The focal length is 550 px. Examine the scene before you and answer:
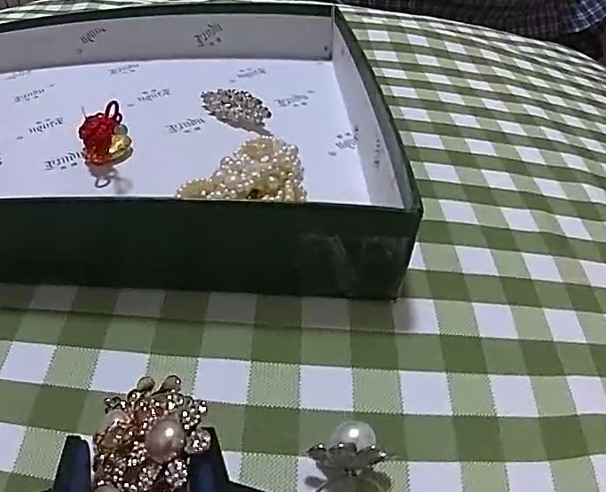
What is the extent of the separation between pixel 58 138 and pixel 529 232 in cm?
21.3

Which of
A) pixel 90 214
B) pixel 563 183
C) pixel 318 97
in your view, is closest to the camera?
pixel 90 214

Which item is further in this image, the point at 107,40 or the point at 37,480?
the point at 107,40

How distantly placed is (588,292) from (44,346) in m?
0.19

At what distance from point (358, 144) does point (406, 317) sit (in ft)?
0.33

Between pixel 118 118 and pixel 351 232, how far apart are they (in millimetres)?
144

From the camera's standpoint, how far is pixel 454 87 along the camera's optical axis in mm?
318

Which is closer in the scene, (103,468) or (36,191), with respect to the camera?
(103,468)

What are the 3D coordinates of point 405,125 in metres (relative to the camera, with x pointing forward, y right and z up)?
(0.268, 0.054, 0.060)

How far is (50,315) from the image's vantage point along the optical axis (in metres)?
0.15

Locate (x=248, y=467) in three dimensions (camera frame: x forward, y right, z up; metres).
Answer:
(0.123, -0.011, -0.053)

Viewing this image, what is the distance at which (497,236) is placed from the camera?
0.670 ft

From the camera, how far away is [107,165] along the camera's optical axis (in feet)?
0.71

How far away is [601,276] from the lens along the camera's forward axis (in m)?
0.20

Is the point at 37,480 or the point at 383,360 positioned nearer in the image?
the point at 37,480

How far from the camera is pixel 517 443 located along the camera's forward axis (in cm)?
13.5

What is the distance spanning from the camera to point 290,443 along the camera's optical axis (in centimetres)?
12.9

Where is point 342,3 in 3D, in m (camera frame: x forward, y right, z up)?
(0.701, 0.074, 0.332)

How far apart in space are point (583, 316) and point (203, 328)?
0.13 metres

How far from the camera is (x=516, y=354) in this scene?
16.0 centimetres

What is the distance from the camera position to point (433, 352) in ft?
0.52

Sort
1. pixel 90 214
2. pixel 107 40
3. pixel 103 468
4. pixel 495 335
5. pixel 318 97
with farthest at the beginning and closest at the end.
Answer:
pixel 107 40, pixel 318 97, pixel 495 335, pixel 90 214, pixel 103 468
